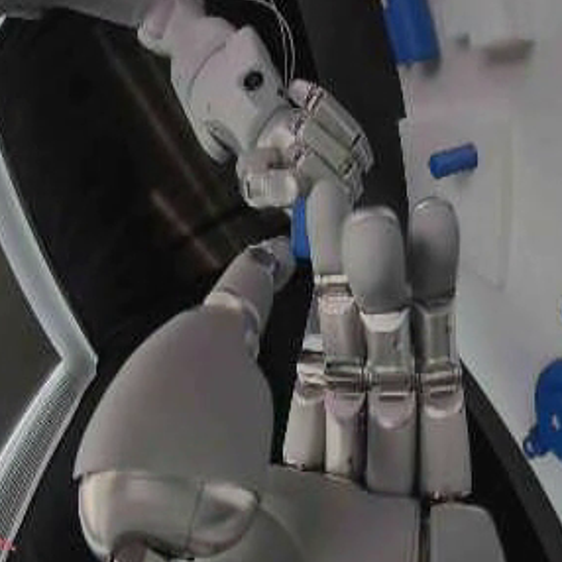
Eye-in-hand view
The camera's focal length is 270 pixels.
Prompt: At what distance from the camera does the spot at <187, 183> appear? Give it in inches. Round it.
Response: 45

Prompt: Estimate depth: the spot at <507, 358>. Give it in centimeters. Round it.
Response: 18

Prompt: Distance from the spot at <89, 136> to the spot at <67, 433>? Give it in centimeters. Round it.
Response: 132

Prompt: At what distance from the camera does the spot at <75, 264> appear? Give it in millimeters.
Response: 1264

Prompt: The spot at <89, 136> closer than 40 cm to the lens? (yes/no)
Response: no

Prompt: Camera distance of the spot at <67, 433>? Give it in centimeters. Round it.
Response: 116

